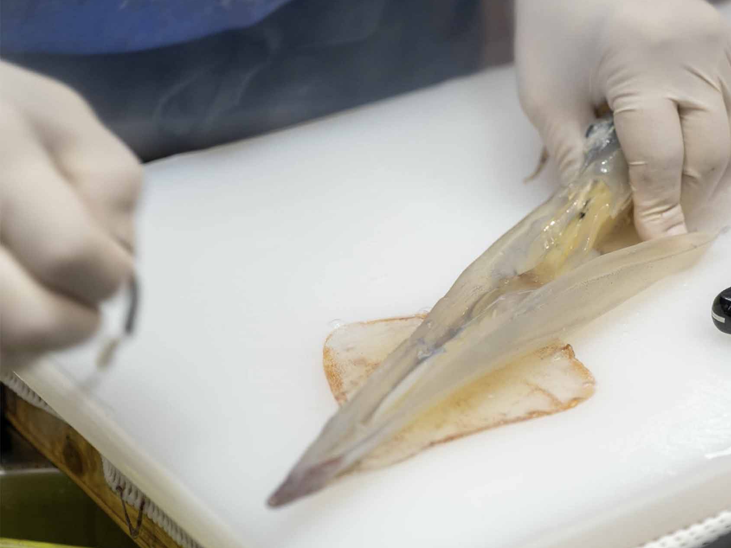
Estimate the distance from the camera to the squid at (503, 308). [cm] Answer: 47.3 centimetres.
